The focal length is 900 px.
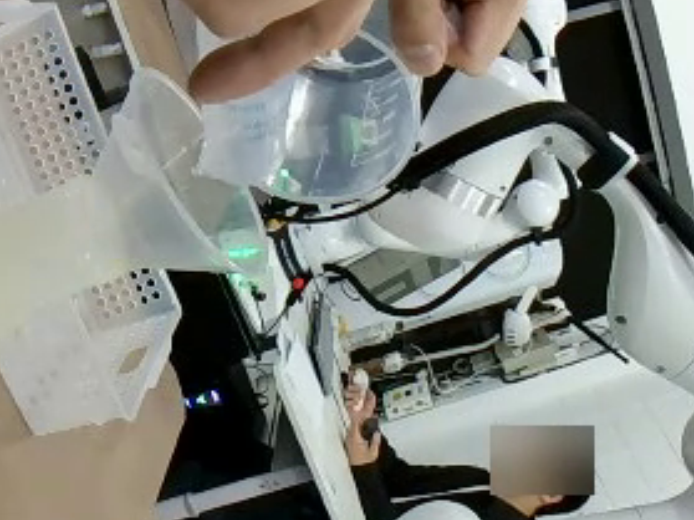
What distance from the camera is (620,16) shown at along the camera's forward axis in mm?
4294

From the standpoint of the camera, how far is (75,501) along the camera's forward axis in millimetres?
602

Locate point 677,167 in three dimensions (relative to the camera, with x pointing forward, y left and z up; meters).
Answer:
(4.380, -1.672, 0.505)

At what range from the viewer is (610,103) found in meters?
4.48

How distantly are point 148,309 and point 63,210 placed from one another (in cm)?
40.0

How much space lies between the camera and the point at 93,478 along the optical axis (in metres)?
0.65

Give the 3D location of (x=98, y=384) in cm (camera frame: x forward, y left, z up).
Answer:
(56.0, 16.1, -7.6)

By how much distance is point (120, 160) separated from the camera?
0.36m

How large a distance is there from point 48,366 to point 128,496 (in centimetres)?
18.2

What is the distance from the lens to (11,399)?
567 millimetres

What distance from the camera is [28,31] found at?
68.5 cm

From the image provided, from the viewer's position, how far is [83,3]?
3.78 meters

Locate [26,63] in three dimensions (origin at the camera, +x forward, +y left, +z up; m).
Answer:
(0.694, 0.260, 0.165)

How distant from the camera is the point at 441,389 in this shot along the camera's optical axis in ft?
15.79
